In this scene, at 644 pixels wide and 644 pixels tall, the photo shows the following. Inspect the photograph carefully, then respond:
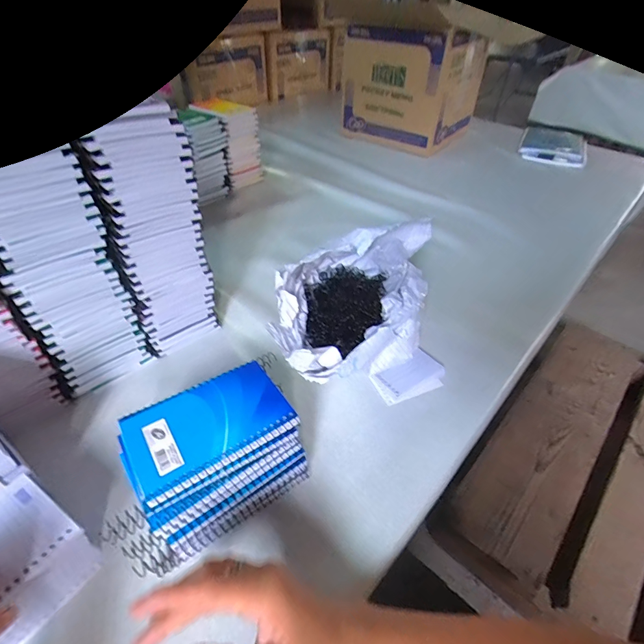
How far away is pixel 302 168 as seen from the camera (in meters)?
0.96

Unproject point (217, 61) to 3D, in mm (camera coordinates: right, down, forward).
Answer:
(-346, -864, 1255)

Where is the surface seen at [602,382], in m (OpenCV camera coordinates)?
(0.932, 0.199, 1.254)

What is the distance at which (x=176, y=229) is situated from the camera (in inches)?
16.67

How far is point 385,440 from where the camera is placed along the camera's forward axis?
41.0 cm

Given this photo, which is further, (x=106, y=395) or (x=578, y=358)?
(x=578, y=358)

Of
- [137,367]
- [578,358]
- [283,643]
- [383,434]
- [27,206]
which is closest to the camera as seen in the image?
[283,643]

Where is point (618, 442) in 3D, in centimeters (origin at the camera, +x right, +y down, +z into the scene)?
(86.7, 35.2, 110.6)

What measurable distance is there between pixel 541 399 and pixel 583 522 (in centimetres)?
35.6

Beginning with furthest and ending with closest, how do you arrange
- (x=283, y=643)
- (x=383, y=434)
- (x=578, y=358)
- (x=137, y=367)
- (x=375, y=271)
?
(x=578, y=358)
(x=375, y=271)
(x=137, y=367)
(x=383, y=434)
(x=283, y=643)

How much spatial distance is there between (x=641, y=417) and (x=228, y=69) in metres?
1.75

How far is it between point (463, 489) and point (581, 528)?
0.29 metres

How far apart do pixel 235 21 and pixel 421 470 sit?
150.5 centimetres

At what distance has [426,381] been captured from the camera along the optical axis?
0.47 metres

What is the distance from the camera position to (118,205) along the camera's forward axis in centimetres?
36.9

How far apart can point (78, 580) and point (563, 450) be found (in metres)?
1.21

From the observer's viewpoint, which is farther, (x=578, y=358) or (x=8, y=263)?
(x=578, y=358)

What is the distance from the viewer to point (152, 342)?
1.560ft

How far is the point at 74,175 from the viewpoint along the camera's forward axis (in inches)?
13.08

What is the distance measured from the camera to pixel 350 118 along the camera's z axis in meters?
1.13

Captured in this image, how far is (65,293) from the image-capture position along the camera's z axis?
38.2cm

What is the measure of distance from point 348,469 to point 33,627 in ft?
0.91

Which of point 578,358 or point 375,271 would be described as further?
point 578,358
